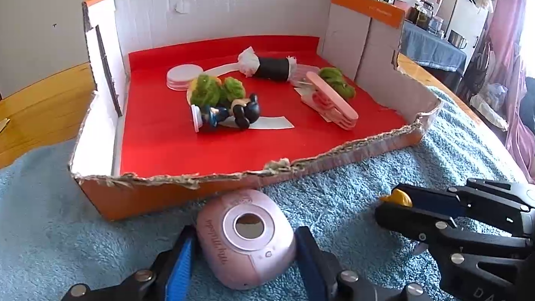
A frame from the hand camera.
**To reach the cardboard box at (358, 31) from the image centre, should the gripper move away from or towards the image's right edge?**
towards

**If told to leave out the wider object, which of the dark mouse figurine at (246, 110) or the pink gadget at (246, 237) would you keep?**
the dark mouse figurine

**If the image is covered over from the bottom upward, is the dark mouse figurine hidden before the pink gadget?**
no

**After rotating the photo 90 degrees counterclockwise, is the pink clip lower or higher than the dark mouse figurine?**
higher

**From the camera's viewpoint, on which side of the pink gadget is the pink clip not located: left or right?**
left

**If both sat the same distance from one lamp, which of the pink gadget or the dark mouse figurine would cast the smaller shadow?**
the dark mouse figurine

